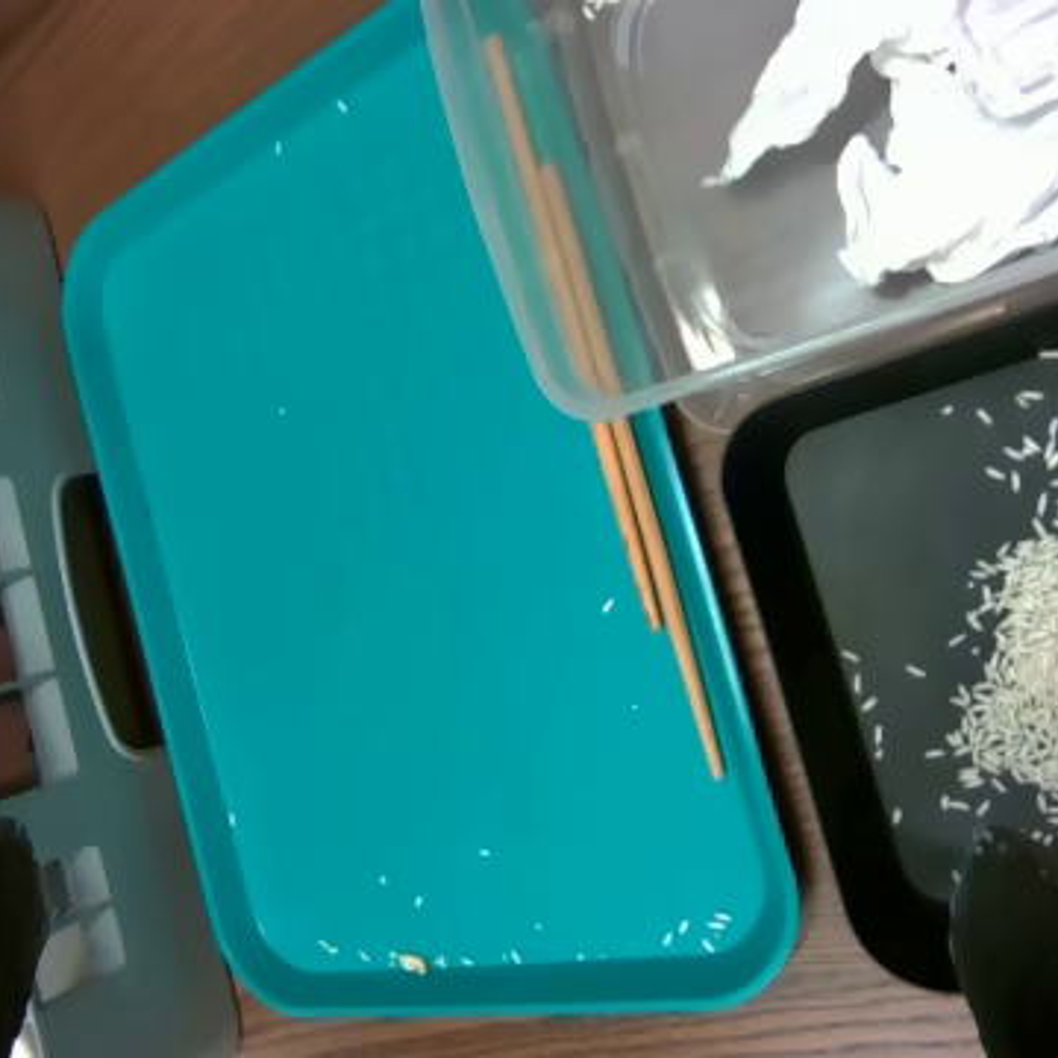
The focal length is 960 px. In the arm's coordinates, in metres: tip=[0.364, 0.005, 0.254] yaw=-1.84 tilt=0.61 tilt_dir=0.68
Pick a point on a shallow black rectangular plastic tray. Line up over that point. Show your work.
Shallow black rectangular plastic tray: pixel (871, 512)
Going straight down, the gripper lands at: (881, 574)
Gap right in the picture ≈ -0.005 m
Gap up in the picture ≈ 0.021 m
Picture right, in the arm's axes = (cos(yaw), sin(yaw)) = (cos(-1.84), sin(-1.84)) = (-0.266, -0.964)
Picture up, in the arm's axes = (-sin(yaw), cos(yaw)) = (0.964, -0.266)
Move = gap right * picture right + gap up * picture up = -0.005 * (-0.266, -0.964) + 0.021 * (0.964, -0.266) = (0.022, -0.001) m
Target = tip + move = (0.364, 0.005) + (0.022, -0.001) = (0.386, 0.004) m
Distance to move = sqrt(0.022^2 + (-0.001)^2) = 0.022 m
Lined up before the move (within 0.02 m)? 0.022 >= 0.02, so no
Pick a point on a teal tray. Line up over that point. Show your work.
Teal tray: pixel (459, 809)
Going straight down, the gripper lands at: (881, 574)
Gap right in the picture ≈ -0.168 m
Gap up in the picture ≈ -0.117 m
Picture right, in the arm's axes = (cos(yaw), sin(yaw)) = (cos(-1.84), sin(-1.84)) = (-0.266, -0.964)
Picture up, in the arm's axes = (-sin(yaw), cos(yaw)) = (0.964, -0.266)
Move = gap right * picture right + gap up * picture up = -0.168 * (-0.266, -0.964) + (-0.117) * (0.964, -0.266) = (-0.068, 0.193) m
Target = tip + move = (0.364, 0.005) + (-0.068, 0.193) = (0.296, 0.198) m
Distance to move = sqrt((-0.068)^2 + 0.193^2) = 0.205 m
Lined up before the move (within 0.02 m)? 0.205 >= 0.02, so no
